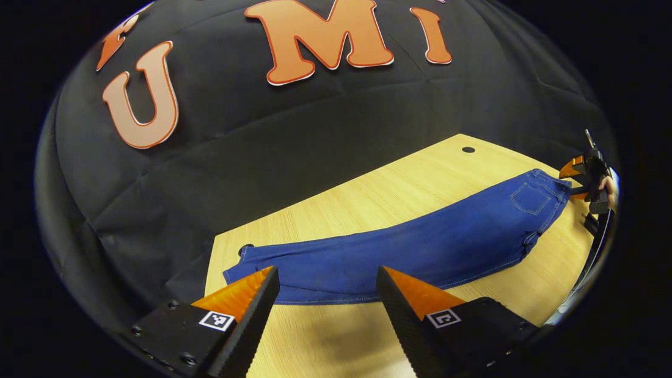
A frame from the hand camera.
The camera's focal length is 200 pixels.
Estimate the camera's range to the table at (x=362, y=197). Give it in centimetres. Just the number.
58.3
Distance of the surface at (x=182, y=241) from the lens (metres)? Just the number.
0.520
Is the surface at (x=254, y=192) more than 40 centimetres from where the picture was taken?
Yes.
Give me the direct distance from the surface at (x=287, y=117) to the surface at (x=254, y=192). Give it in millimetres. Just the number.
273
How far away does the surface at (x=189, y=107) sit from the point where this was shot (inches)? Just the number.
13.7
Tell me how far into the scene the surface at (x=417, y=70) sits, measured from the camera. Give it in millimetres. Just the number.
506
